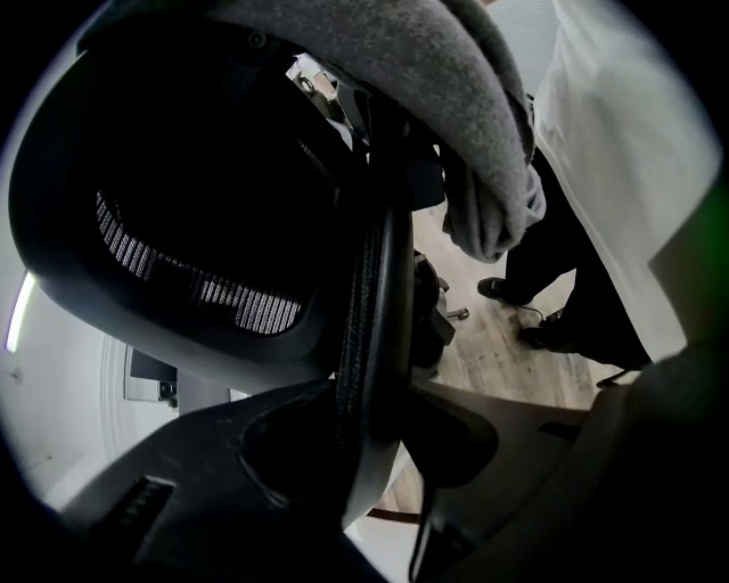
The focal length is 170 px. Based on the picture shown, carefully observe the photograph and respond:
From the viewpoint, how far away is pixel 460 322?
0.98 m

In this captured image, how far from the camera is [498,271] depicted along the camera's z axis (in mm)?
929

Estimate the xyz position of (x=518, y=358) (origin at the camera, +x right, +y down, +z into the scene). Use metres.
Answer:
(0.879, 0.380, 0.755)

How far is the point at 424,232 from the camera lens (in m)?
1.27

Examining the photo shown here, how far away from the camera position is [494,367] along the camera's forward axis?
809 mm

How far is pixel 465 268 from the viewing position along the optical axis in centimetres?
104.5

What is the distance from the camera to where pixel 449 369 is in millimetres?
933

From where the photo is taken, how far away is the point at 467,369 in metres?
0.88

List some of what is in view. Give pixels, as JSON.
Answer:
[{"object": "garment", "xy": [467, 103]}]

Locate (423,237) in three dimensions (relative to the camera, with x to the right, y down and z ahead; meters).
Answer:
(0.450, -0.425, 1.265)

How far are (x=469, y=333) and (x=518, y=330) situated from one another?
298mm

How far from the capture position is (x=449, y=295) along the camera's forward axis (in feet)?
3.47
